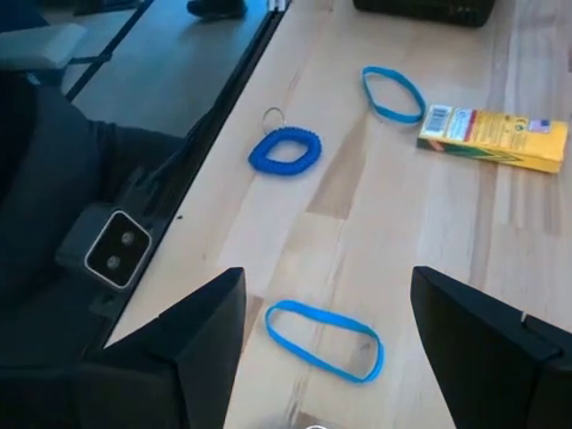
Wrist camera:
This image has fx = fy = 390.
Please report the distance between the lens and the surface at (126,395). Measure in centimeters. 4.5 centimeters
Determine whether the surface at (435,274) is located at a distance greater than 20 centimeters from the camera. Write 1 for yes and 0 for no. 0
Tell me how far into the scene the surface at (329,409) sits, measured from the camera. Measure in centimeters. 21.4 centimeters
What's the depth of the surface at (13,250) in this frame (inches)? 19.7 inches
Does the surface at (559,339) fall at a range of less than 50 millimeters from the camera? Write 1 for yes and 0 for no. 0
